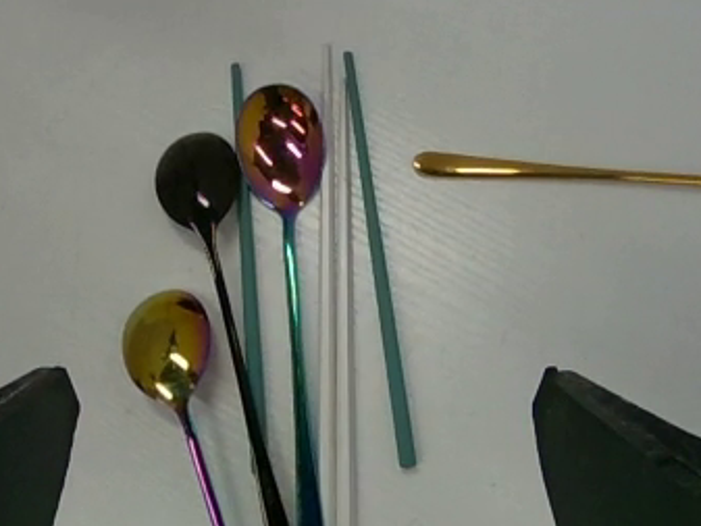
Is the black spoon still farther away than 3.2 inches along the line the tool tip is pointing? yep
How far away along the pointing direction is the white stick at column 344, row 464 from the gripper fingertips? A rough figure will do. 3 inches
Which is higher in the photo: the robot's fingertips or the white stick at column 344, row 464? the robot's fingertips
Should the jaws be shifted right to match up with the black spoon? nope
